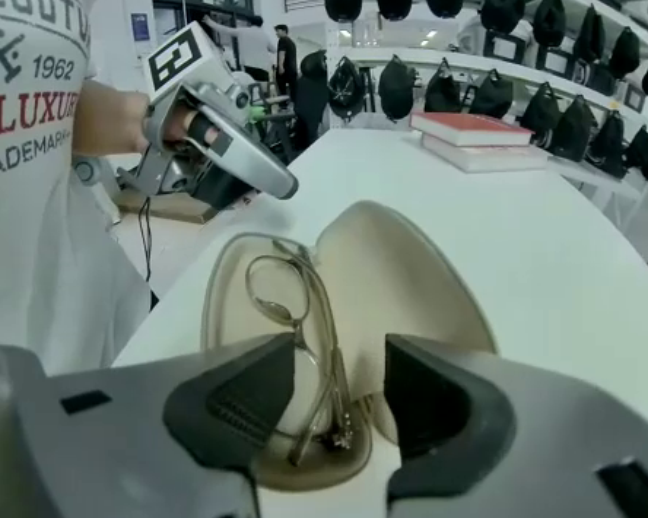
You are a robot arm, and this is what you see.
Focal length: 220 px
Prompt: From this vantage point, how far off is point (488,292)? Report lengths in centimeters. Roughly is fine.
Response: Its depth is about 17 cm.

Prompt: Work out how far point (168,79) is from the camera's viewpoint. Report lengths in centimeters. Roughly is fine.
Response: Point (168,79) sits about 15 cm away.

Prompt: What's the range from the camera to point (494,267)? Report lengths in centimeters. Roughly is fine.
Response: 19 cm, roughly.

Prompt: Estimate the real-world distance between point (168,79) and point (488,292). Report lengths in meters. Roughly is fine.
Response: It's about 0.36 m.

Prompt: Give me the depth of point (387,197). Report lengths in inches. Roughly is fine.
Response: 11 in from the camera.

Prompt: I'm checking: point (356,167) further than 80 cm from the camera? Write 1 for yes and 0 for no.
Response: 0

